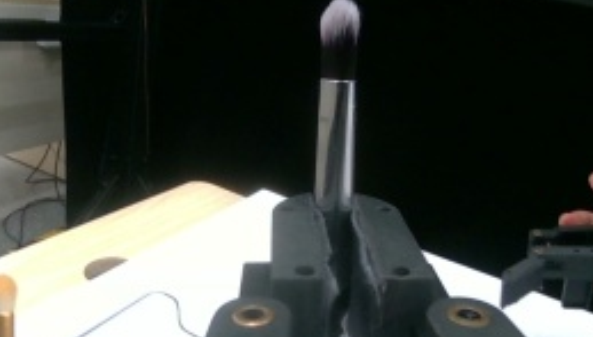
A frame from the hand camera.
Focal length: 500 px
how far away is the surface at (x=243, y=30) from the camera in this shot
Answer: 131.6 cm
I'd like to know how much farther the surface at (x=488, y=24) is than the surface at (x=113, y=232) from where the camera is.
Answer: 56.3 cm
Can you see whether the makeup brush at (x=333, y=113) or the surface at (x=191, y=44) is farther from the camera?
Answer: the surface at (x=191, y=44)
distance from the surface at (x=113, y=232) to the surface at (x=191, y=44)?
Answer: 97.8 cm
